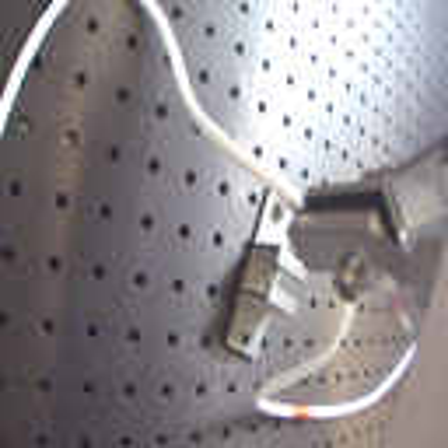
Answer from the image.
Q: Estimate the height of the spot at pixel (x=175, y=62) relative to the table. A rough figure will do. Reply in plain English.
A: Measured up from the table, the spot at pixel (x=175, y=62) is at 16 mm.
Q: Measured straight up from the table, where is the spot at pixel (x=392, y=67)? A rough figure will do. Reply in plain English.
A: Relative to the table, the height of the spot at pixel (x=392, y=67) is 0 mm.
